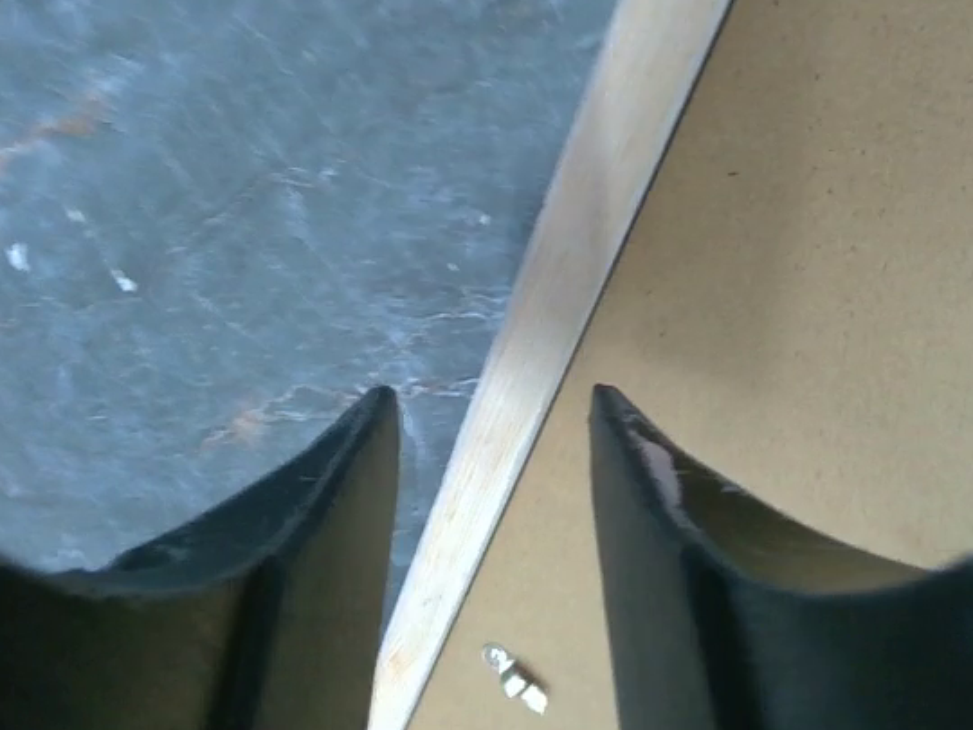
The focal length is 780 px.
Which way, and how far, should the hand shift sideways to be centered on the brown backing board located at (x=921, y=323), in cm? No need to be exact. Approximately 8 cm right.
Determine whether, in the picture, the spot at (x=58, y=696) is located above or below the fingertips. The spot at (x=58, y=696) appears below the fingertips in the picture.
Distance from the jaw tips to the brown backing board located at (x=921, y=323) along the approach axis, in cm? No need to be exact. 1 cm more.
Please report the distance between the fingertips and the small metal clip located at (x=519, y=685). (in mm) Estimated at 134 mm.
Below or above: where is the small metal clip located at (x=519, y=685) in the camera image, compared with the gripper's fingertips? The small metal clip located at (x=519, y=685) appears below the gripper's fingertips in the camera image.
